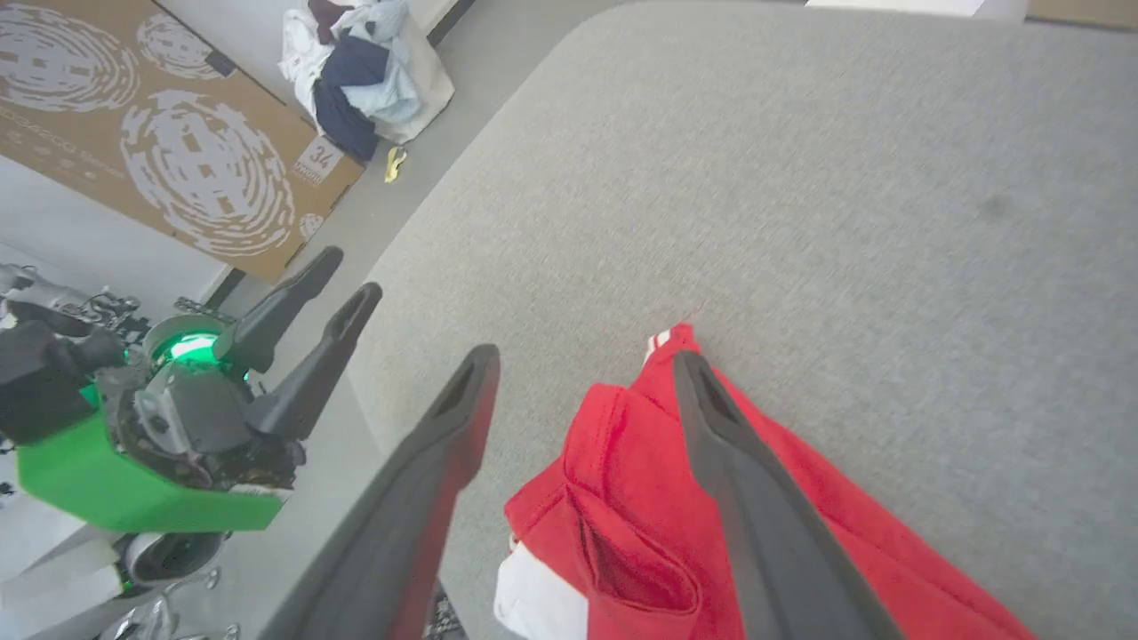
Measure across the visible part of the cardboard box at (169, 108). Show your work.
True span ≈ 62.2 cm
Edges: (119, 211), (203, 41)
Span in the image = sqrt((203 - 119)^2 + (211 - 41)^2) = 190 px
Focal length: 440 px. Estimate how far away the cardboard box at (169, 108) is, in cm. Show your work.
Depth = focal length * true span / span in the image = 440 * 62.2 / 190 = 144.0 cm
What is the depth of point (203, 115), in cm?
141.3
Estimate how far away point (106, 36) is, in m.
1.188
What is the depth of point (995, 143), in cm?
21.3
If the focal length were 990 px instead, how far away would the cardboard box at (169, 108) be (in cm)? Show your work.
Depth = focal length * true span / span in the image = 990 * 62.2 / 190 = 324.1 cm
